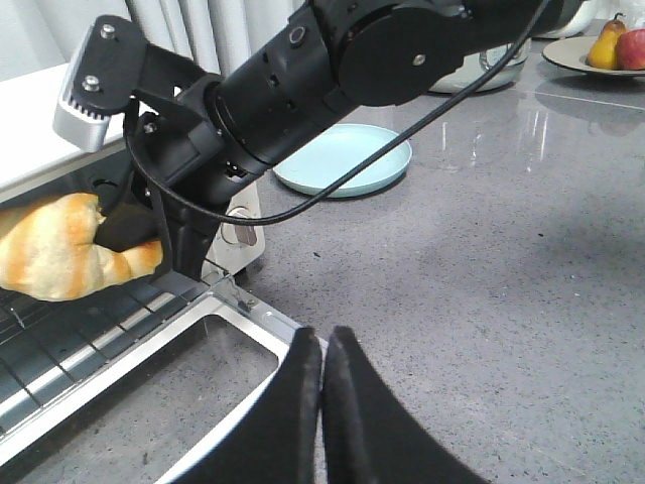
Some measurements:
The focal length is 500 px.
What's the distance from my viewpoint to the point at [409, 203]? Close to 59.7 cm.
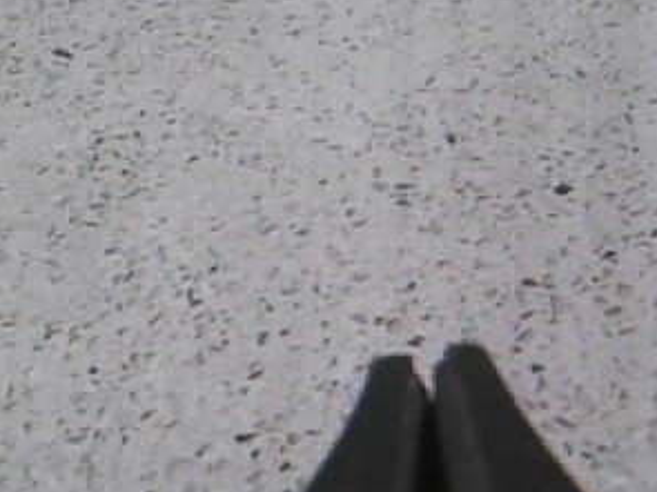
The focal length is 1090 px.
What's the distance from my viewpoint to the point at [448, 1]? Close to 25.6 cm.
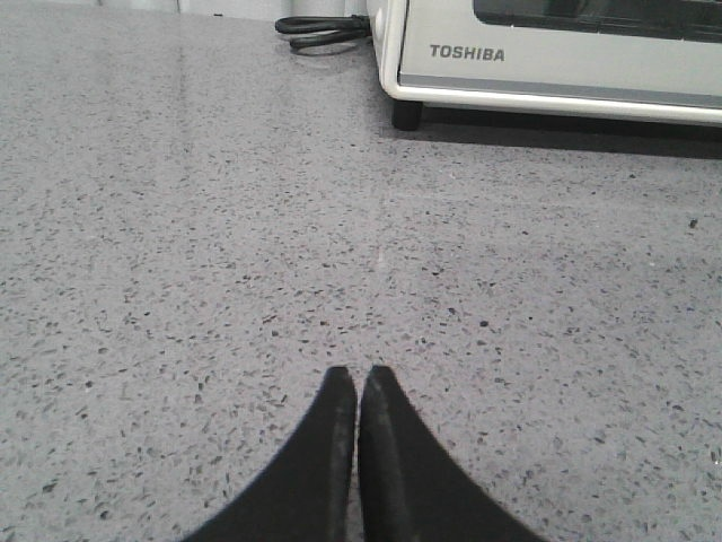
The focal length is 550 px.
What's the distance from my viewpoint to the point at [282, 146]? Close to 31.9 cm.
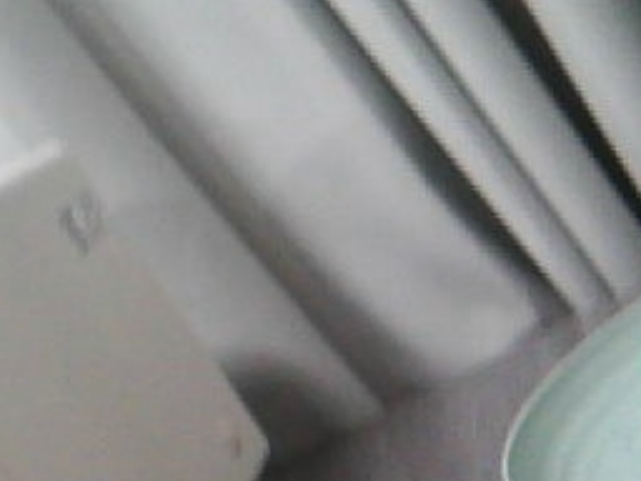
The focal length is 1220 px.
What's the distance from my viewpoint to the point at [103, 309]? Close to 49.6 cm.
